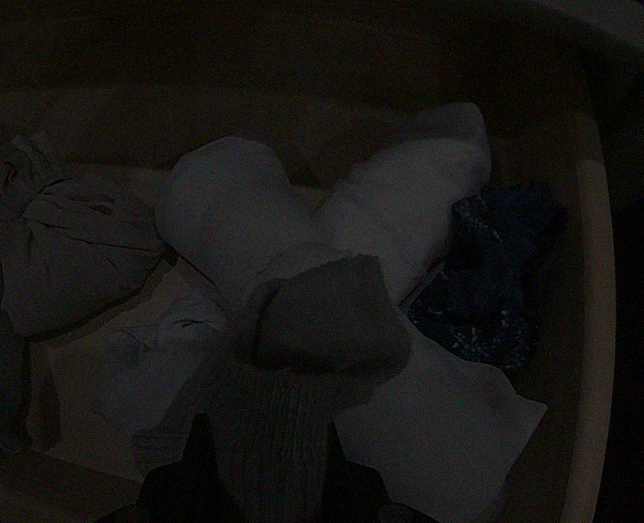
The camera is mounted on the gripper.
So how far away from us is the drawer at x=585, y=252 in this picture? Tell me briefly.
15.3 centimetres, roughly.
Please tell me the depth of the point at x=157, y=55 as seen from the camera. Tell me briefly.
The point at x=157, y=55 sits about 25.3 centimetres away.
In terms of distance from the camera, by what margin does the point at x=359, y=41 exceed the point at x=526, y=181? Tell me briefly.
4.7 centimetres farther.
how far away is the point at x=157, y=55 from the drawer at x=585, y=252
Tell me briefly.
About 25.1 centimetres.
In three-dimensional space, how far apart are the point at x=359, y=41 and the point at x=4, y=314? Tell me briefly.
24.4 centimetres
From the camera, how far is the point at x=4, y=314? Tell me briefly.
Roughly 16.9 centimetres.
